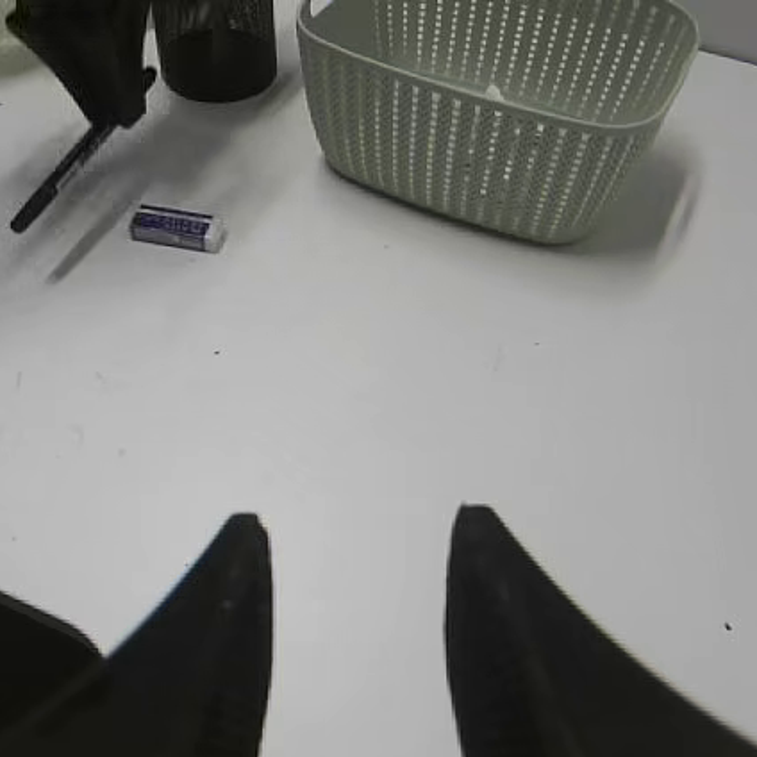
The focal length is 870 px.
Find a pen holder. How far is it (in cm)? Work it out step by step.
Pixel: (213, 40)
Opposite edges: (158, 51), (275, 51)
Apparent span = 275 - 158 = 117 px
Actual span ≈ 7.5 cm
Distance = focal length · actual span / apparent span = 870 · 7.5 / 117 = 55.8 cm
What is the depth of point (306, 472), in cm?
39.7
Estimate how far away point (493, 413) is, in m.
0.423
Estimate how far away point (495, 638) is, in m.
0.092
